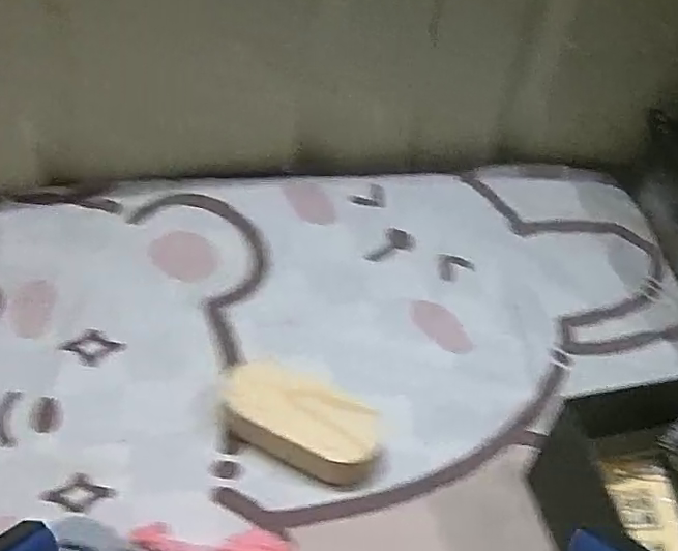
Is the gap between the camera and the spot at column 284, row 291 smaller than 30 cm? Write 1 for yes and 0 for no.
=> 0
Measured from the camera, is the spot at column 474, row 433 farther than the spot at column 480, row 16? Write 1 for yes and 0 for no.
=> 0
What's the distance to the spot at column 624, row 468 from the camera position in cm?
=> The z-distance from the camera to the spot at column 624, row 468 is 39.5 cm.
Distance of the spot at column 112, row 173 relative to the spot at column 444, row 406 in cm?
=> The distance from the spot at column 444, row 406 to the spot at column 112, row 173 is 29.3 cm.
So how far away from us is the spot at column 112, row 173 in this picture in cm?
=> From where the picture was taken, the spot at column 112, row 173 is about 54.9 cm away.
